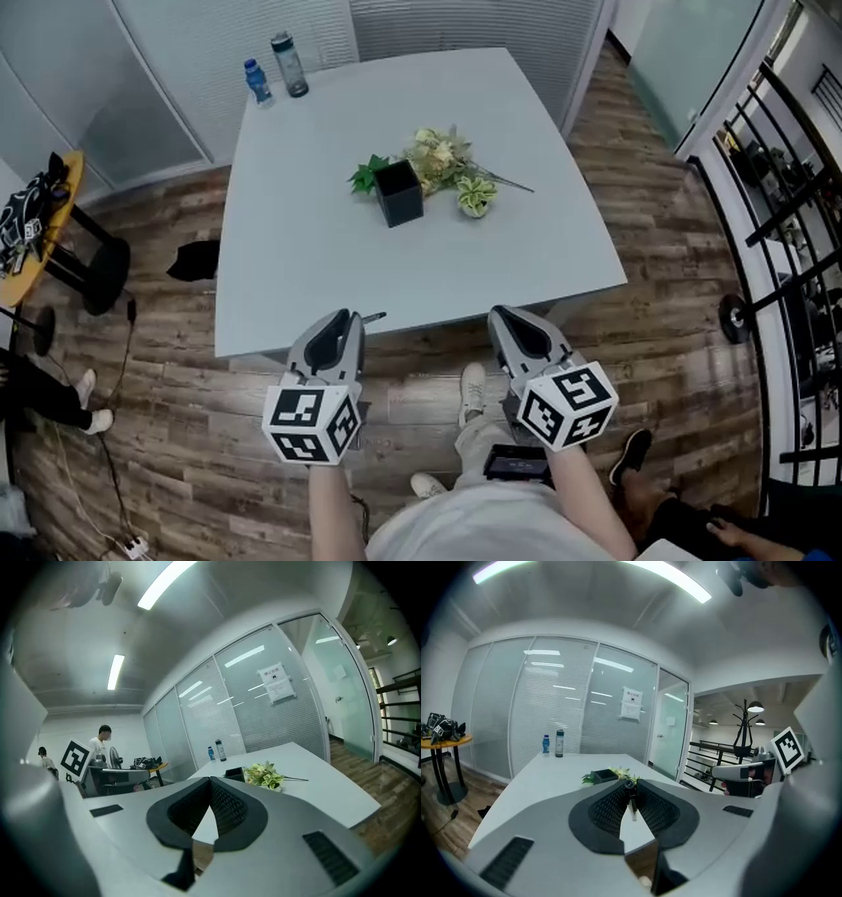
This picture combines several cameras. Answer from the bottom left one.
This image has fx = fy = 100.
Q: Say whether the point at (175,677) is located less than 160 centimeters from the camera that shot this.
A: No.
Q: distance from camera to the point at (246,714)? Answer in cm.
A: 133.2
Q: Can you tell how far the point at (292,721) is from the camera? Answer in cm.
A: 101.2
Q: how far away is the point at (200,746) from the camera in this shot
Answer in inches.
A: 72.1
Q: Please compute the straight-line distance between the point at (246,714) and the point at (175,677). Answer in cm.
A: 180.2
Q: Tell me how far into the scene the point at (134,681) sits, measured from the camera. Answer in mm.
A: 2817
